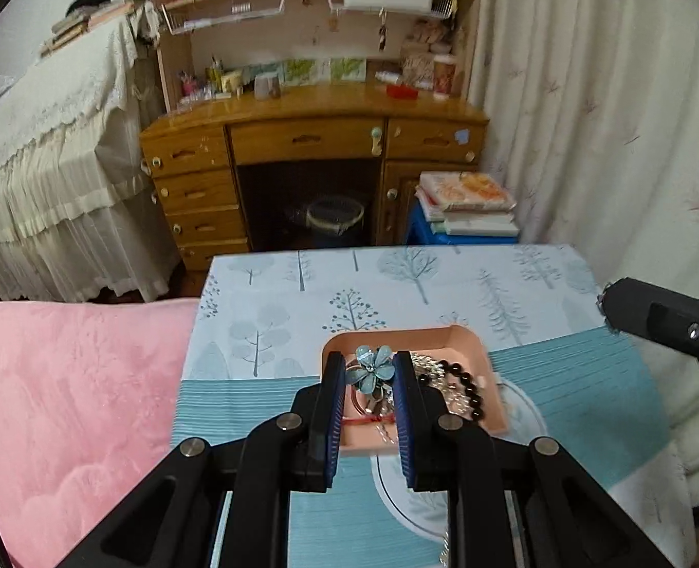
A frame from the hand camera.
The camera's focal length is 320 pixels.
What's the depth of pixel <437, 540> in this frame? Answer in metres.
0.219 metres
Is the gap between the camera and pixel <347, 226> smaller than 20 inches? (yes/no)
no
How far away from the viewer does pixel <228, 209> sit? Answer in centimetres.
107.8 centimetres
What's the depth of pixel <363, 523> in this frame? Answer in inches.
9.3 inches
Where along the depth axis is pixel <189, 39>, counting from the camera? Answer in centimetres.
94.9 centimetres
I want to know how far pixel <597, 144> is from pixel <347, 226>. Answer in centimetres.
94.3 centimetres
